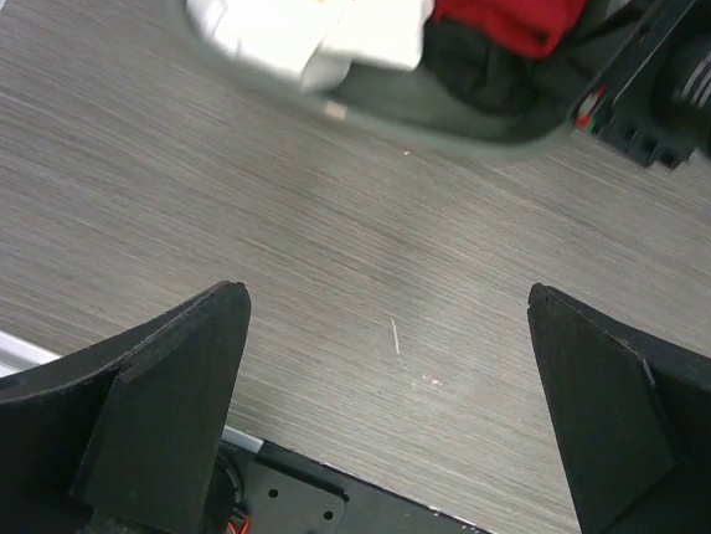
lateral offset of the dark bin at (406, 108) from the gripper fingers?
Right 1.0 cm

What forward distance along the gripper's pointing direction separates the fingertips from the dark bin?
19.6 cm

